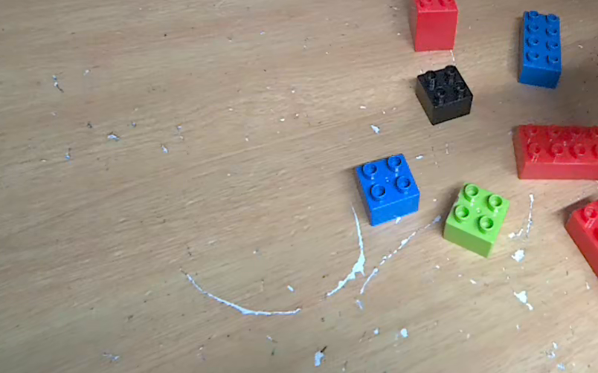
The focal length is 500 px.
From the lens, point (249, 200) is about 339 mm away.
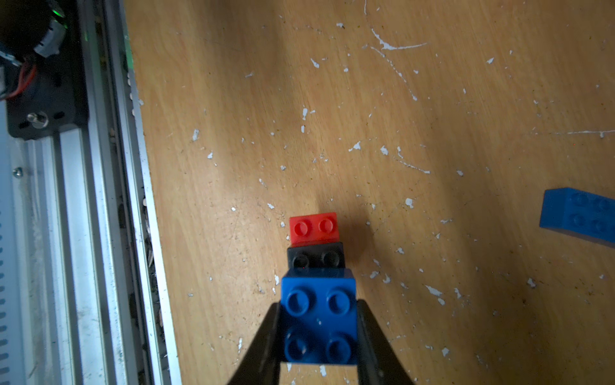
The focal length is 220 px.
From the lens, point (192, 31) is about 224 mm away.
